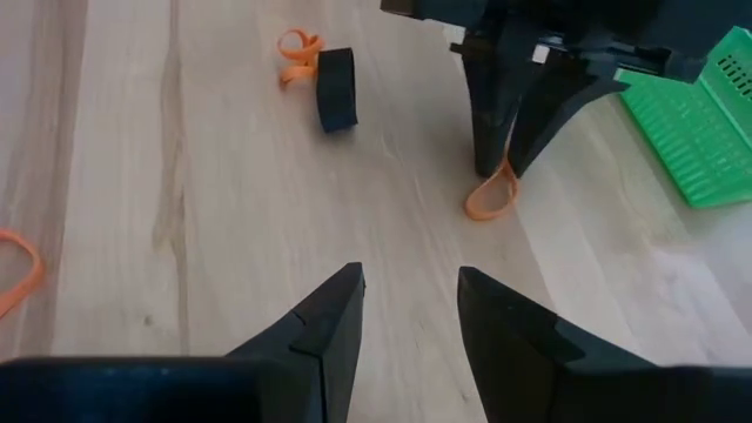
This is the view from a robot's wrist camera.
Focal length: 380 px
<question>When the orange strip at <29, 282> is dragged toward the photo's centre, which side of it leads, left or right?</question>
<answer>right</answer>
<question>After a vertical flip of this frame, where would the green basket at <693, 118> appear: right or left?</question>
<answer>right</answer>
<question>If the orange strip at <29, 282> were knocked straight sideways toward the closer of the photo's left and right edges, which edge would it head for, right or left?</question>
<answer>left</answer>
